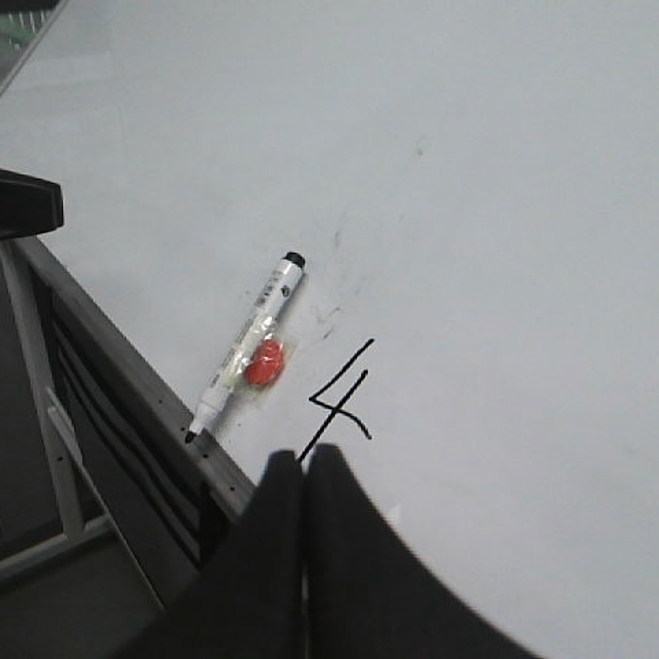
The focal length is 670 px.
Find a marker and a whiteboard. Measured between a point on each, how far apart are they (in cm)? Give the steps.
Marker: at (261, 323), depth ≈ 39.3 cm
Whiteboard: at (499, 179), depth ≈ 36.2 cm
Difference across the image ≈ 15.1 cm
Depth difference = 39.3 - 36.2 = 3.1 cm
Distance = √(difference across the image² + depth difference²) = √(15.1² + 3.1²) = 15.4 cm
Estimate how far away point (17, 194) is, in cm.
30.0
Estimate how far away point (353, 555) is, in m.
0.08
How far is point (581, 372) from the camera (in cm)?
29.4
